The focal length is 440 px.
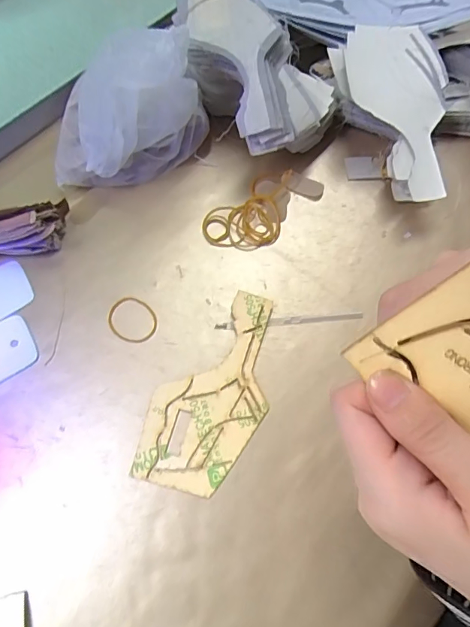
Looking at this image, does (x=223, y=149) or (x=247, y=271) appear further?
(x=223, y=149)

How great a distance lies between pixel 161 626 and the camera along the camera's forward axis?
29.5 centimetres

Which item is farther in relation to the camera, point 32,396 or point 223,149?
point 223,149

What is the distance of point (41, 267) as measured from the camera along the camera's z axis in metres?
0.402

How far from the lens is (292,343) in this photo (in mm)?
374

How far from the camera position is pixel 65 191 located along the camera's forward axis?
1.389 feet

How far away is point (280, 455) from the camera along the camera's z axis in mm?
336

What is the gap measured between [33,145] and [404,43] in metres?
0.390

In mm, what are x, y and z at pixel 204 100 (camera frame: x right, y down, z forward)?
(-31, -219, 453)

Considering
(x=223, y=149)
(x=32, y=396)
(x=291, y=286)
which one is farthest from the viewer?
(x=223, y=149)

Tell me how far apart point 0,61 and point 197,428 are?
0.447 meters

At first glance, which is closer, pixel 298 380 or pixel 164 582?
pixel 164 582

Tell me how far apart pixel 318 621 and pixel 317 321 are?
0.711 feet

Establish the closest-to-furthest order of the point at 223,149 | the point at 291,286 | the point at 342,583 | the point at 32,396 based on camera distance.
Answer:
the point at 342,583 < the point at 32,396 < the point at 291,286 < the point at 223,149

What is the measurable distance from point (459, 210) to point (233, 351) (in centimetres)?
26.3

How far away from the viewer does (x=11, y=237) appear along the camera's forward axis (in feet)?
1.243

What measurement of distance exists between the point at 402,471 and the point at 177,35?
0.328 meters

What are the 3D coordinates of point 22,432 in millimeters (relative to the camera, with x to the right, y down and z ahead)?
(-166, 93, 344)

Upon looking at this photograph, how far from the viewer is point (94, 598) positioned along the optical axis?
0.303 metres

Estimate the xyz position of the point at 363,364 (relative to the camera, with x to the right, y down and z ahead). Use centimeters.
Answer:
(4.9, 1.9, 16.9)

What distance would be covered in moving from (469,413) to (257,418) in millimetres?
204

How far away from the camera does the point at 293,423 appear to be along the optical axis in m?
0.345

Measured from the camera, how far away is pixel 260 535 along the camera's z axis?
31.5cm
